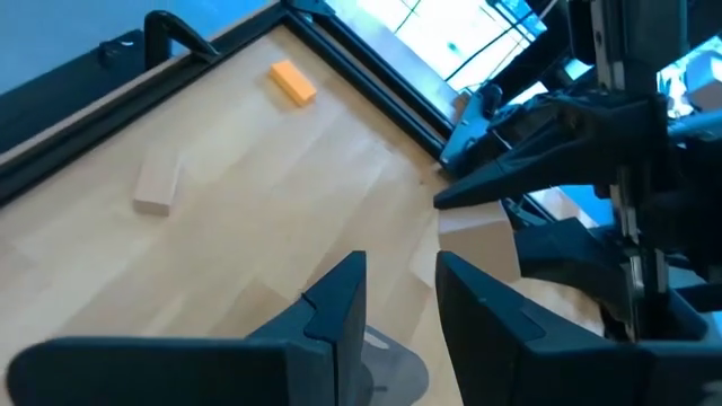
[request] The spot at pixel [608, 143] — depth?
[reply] 14.6cm
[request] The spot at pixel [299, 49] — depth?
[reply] 53.1cm
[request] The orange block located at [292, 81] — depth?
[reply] 48.1cm
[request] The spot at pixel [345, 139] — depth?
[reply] 50.8cm
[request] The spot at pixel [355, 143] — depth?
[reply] 51.4cm
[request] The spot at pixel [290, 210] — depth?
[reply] 42.4cm
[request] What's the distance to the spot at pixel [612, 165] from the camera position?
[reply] 14.8cm
